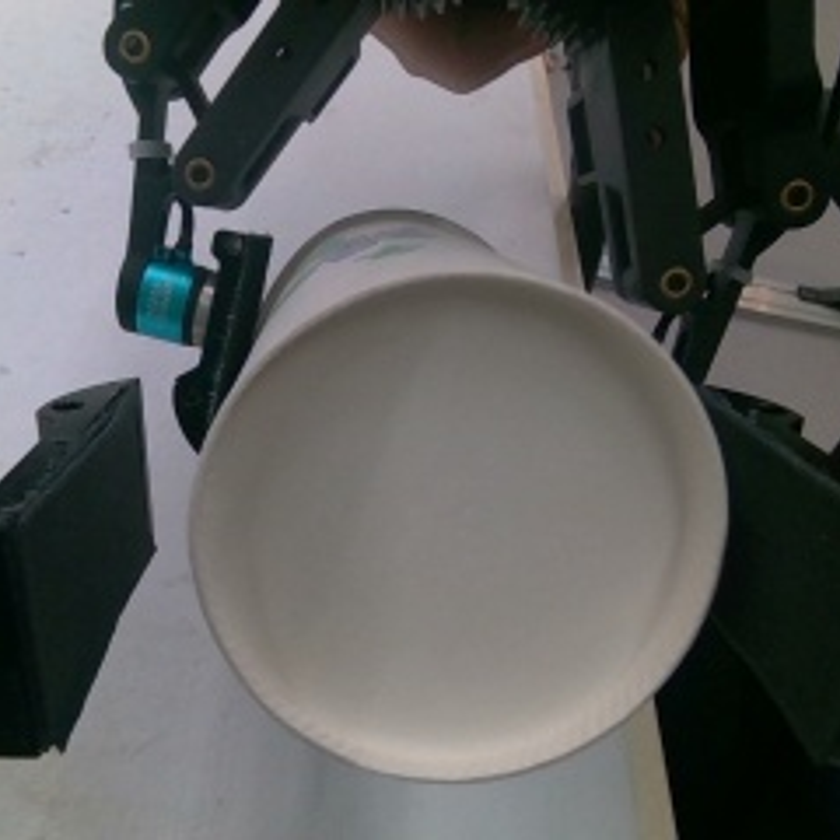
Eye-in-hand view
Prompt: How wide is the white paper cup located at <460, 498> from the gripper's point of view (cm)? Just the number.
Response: 5.3

